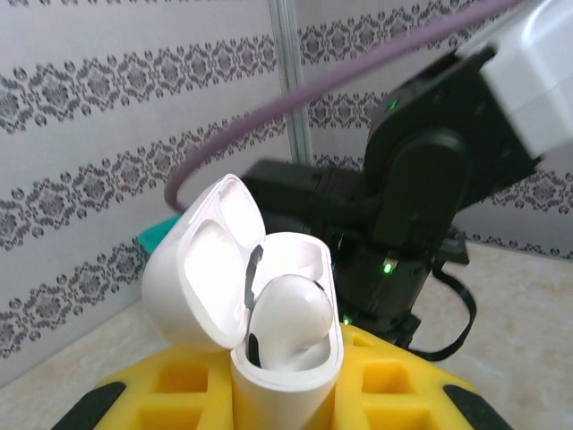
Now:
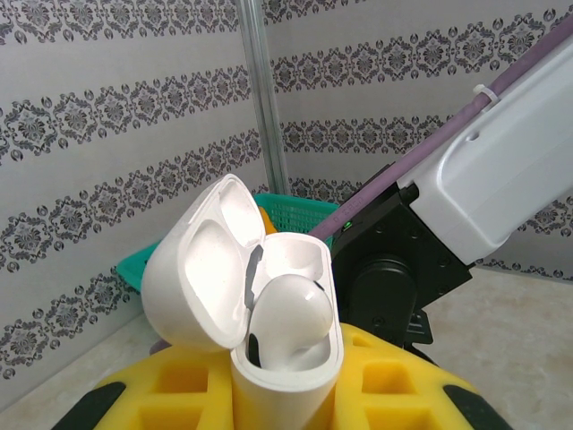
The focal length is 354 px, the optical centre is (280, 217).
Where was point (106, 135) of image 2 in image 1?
[128, 103]
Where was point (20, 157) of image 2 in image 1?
[44, 122]
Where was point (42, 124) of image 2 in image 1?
[65, 89]
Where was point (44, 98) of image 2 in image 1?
[67, 62]
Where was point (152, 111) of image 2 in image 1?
[175, 80]
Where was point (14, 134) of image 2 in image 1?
[38, 99]
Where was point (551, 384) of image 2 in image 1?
out of view
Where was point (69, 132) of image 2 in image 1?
[92, 98]
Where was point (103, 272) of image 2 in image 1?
[125, 242]
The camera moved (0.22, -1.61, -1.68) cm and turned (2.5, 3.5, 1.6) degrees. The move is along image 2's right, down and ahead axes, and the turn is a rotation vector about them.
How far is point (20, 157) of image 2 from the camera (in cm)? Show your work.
In image 1: (44, 122)
Lens distortion: small
Corrected for the turn = (44, 122) rotated by (-2.5, -3.5, -1.6) degrees = (12, 142)
Parallax in y = 142 - 157 = -15 px
Pixels from centre = 142 - 217 = -75 px
Depth = (focal length * move down - pixels from centre * move ahead) / parallax = (354 * (-1.61) - (-75) * (-1.68)) / (-15) = (-569.94 - 126) / (-15) = -695.94 / (-15) = 46.4 cm
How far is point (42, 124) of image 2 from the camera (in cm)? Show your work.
In image 1: (65, 89)
Lens distortion: small
Corrected for the turn = (65, 89) rotated by (-2.5, -3.5, -1.6) degrees = (34, 108)
Parallax in y = 108 - 124 = -16 px
Pixels from centre = 108 - 217 = -109 px
Depth = (focal length * move down - pixels from centre * move ahead) / parallax = (354 * (-1.61) - (-109) * (-1.68)) / (-16) = (-569.94 - 183.12) / (-16) = -753.06 / (-16) = 47.1 cm
